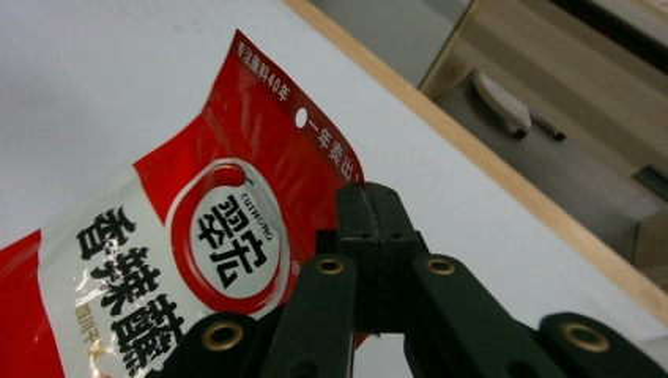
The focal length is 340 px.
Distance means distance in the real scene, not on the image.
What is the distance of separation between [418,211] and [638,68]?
1.17 meters

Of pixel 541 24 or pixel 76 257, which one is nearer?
pixel 76 257

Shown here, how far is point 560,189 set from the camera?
62.20 inches

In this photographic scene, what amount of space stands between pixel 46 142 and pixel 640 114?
145.1 centimetres

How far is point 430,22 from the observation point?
1.34m

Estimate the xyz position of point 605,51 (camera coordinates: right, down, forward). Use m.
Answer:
(0.853, -0.431, 1.062)

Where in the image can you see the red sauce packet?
(196, 252)

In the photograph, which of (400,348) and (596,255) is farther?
(596,255)

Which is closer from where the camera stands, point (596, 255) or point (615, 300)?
point (615, 300)

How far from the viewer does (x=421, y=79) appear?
1.48 metres

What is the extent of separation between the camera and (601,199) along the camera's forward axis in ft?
5.41

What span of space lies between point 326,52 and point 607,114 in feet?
3.76

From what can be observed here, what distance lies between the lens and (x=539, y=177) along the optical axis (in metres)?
1.59

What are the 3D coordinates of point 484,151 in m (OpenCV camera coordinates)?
(0.205, -0.050, 0.462)

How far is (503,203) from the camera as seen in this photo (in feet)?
1.22

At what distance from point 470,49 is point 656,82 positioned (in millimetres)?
578

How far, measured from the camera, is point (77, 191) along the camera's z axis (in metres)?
0.23

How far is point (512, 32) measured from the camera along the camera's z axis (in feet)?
3.96
